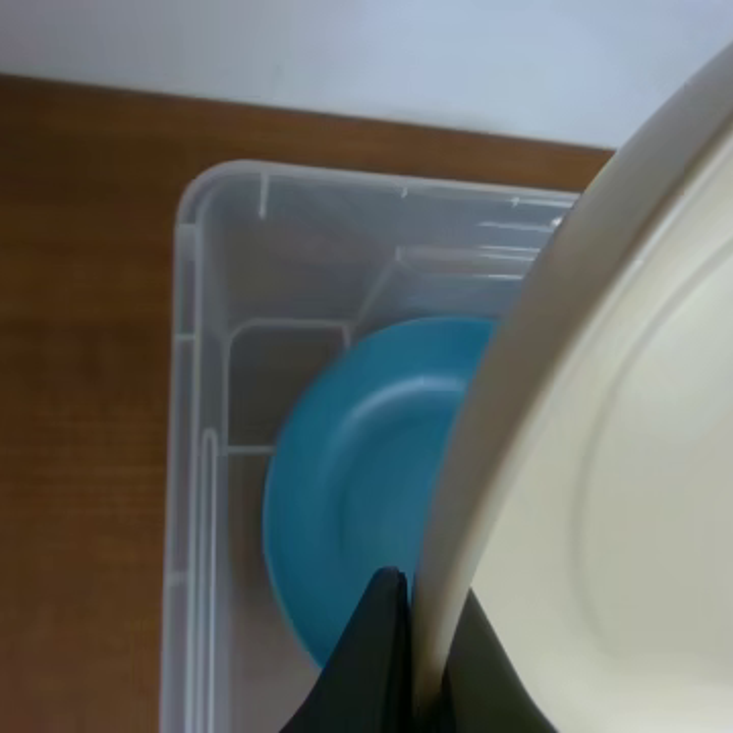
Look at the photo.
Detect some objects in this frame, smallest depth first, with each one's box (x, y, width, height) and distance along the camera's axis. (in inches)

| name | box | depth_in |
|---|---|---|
| clear plastic bin | [161, 163, 415, 570] | 12.7 |
| blue bowl | [263, 318, 232, 348] | 13.8 |

